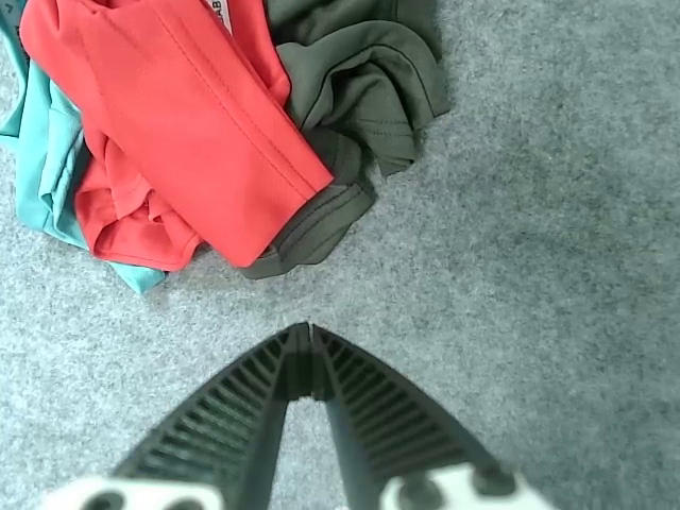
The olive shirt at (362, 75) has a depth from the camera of 20.0cm.
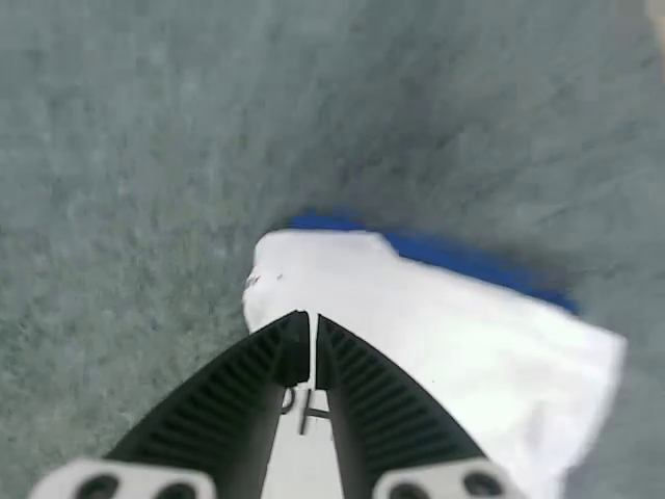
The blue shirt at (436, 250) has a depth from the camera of 23.2cm.
